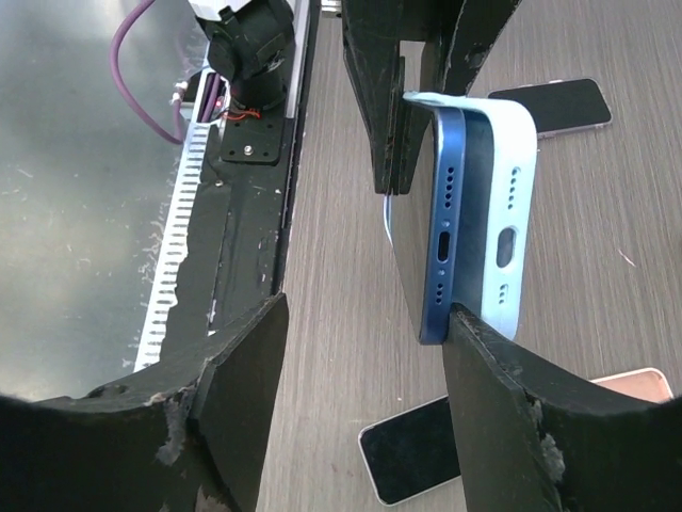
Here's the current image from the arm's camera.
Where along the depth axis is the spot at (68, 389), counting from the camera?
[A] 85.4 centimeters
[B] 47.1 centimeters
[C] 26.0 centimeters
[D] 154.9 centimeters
[B] 47.1 centimeters
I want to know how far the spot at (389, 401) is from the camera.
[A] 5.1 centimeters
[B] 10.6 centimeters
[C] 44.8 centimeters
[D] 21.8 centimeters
[C] 44.8 centimeters
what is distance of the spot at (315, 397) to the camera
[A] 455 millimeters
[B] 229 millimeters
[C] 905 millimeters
[A] 455 millimeters
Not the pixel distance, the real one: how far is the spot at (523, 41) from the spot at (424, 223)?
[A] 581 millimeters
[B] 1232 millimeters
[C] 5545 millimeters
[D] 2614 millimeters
[A] 581 millimeters
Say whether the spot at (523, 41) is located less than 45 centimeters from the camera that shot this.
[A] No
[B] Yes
[A] No
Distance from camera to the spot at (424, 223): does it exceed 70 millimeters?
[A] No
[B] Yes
[B] Yes
